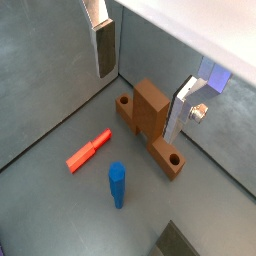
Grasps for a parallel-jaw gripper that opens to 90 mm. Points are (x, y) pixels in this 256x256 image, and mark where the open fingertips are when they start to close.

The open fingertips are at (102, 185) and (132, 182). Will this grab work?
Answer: Yes

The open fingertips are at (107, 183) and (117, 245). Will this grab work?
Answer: No

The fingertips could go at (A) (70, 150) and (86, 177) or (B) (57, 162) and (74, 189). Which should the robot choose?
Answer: A

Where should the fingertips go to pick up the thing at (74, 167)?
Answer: [[84, 143], [95, 164]]

